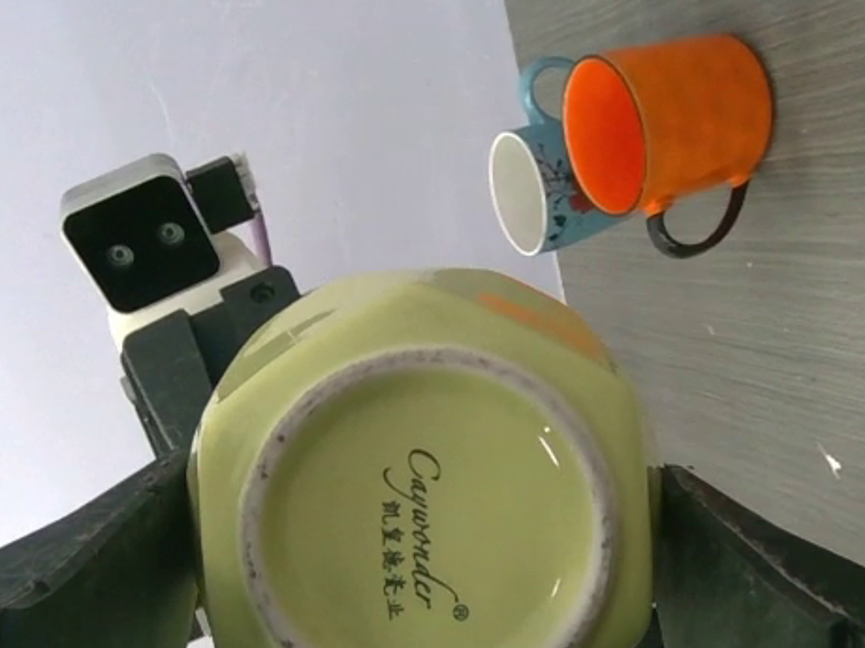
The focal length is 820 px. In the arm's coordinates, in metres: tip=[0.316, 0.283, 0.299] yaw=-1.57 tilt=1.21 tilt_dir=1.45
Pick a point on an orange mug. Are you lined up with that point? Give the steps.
Orange mug: at (664, 102)
Where the gripper would land if lowered straight down: right of the picture
Offset right in the picture ≈ -0.235 m
Offset up in the picture ≈ -0.067 m
Picture right, in the arm's axes = (cos(yaw), sin(yaw)) = (cos(-1.57), sin(-1.57)) = (0.001, -1.000)
Picture up, in the arm's axes = (-sin(yaw), cos(yaw)) = (1.000, 0.001)
Move = offset right × picture right + offset up × picture up = -0.235 × (0.001, -1.000) + (-0.067) × (1.000, 0.001) = (-0.067, 0.235) m
Goal = tip + move = (0.316, 0.283) + (-0.067, 0.235) = (0.249, 0.518) m
Length of the move = √((-0.067)² + 0.235²) = 0.244 m
Lined up (within 0.02 m)? 0.244 ≥ 0.02, so no
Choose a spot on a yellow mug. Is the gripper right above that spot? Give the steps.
Yellow mug: at (425, 472)
Where the gripper would land if lowered straight down: right of the picture
Offset right in the picture ≈ 0.023 m (as if seen from straight overhead; perspective puts the point's pixel left of the landing spot)
Offset up in the picture ≈ 0.029 m
Picture right, in the arm's axes = (cos(yaw), sin(yaw)) = (cos(-1.57), sin(-1.57)) = (0.001, -1.000)
Picture up, in the arm's axes = (-sin(yaw), cos(yaw)) = (1.000, 0.001)
Move = offset right × picture right + offset up × picture up = 0.023 × (0.001, -1.000) + 0.029 × (1.000, 0.001) = (0.029, -0.023) m
Goal = tip + move = (0.316, 0.283) + (0.029, -0.023) = (0.345, 0.260) m
Length of the move = √(0.029² + (-0.023)²) = 0.037 m
Lined up (within 0.02 m)? 0.037 ≥ 0.02, so no
